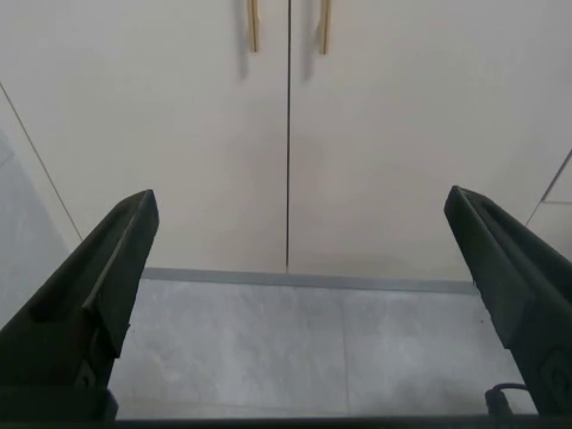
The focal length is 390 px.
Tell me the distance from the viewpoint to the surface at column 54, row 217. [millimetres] 654mm
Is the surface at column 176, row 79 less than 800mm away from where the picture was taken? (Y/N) Y
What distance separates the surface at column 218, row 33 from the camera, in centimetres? 44.4cm
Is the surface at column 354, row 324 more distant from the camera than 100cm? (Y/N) N
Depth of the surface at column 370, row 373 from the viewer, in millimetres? 721mm
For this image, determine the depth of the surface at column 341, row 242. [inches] 26.3in
